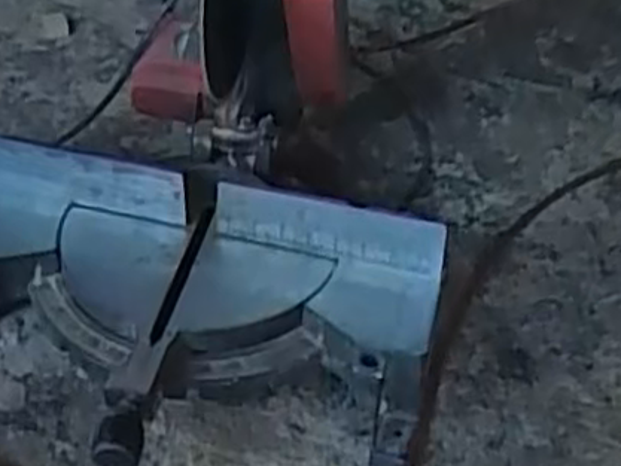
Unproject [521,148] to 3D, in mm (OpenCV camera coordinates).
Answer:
(243, -99, 1209)

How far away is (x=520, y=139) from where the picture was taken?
1.219 m

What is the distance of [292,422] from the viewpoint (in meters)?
0.910

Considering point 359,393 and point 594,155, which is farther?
point 594,155

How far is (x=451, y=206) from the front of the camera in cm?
112.9

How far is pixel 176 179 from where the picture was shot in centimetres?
92.1

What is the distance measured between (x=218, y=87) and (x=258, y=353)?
0.323m

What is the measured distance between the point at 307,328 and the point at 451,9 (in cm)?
70.8

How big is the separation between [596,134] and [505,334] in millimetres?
349

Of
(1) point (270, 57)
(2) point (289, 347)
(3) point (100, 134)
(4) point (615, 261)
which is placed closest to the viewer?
(2) point (289, 347)

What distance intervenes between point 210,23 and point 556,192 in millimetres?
445

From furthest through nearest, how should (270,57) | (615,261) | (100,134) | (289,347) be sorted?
1. (100,134)
2. (615,261)
3. (270,57)
4. (289,347)

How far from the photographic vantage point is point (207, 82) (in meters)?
1.066

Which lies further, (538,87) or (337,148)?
(538,87)

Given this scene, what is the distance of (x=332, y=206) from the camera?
0.899 metres

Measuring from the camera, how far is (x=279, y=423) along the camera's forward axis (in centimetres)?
90.9

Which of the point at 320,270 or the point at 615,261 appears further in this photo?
the point at 615,261

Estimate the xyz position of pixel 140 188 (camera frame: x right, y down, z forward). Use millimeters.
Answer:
(-154, -40, 923)

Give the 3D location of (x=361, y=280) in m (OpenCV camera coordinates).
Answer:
(0.044, 0.041, 0.913)

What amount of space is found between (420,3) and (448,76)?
16.6 centimetres

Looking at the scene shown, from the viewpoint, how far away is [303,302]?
88.6 cm

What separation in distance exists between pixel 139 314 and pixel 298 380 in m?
0.153

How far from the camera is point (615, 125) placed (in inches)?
49.02
